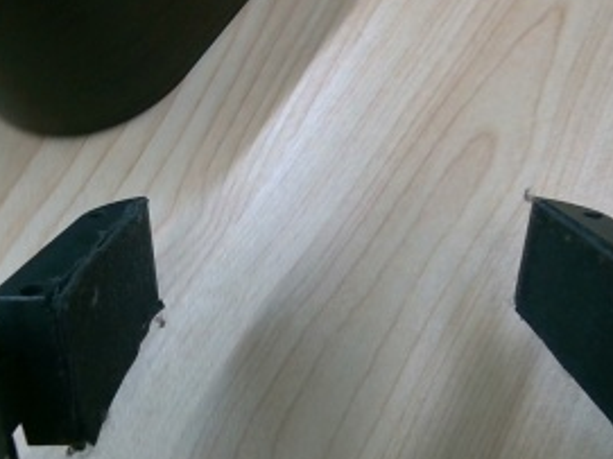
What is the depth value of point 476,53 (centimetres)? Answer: About 14.5 cm.
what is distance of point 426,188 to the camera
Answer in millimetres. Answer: About 131 mm.
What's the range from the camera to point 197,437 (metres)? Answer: About 0.116 m.
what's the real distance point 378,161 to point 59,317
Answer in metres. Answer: About 0.093 m.
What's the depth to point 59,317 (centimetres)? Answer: About 6.7 cm.
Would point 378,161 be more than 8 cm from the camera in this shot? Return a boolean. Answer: True
